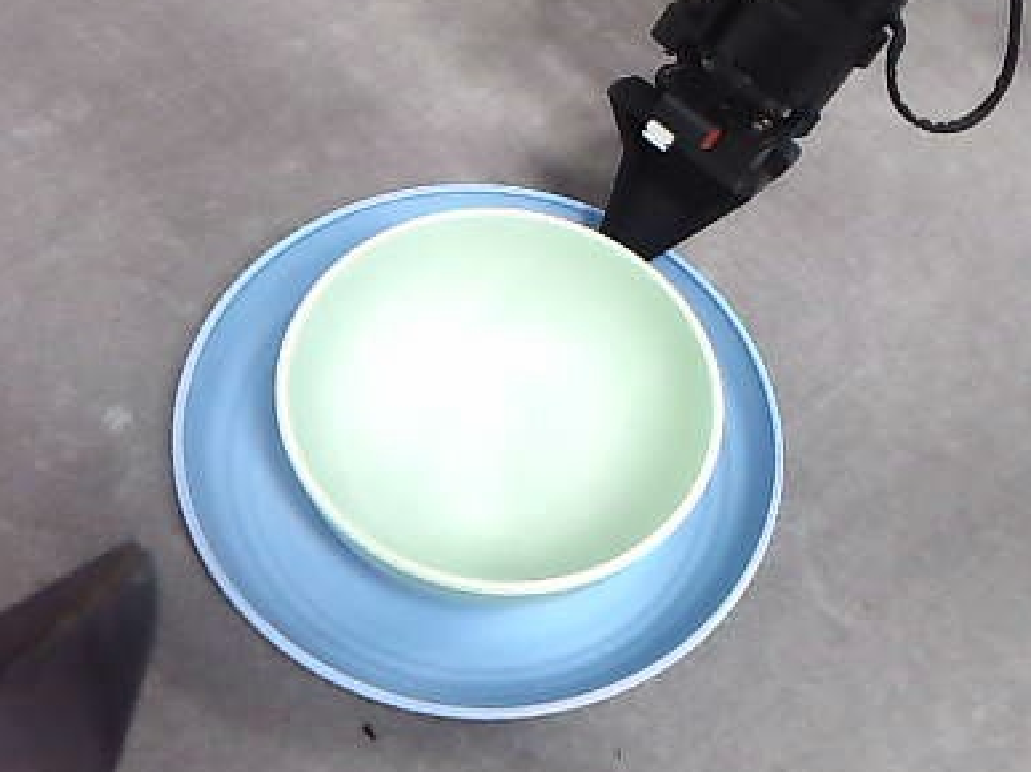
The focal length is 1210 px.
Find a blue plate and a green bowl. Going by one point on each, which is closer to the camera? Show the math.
Blue plate: pixel (419, 650), depth ≈ 36.2 cm
Green bowl: pixel (502, 405), depth ≈ 42.1 cm
Compare the depths: 36.2 < 42.1
Closer: blue plate
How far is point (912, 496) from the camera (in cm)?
43.9
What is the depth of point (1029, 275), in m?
0.515
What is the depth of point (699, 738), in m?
0.375
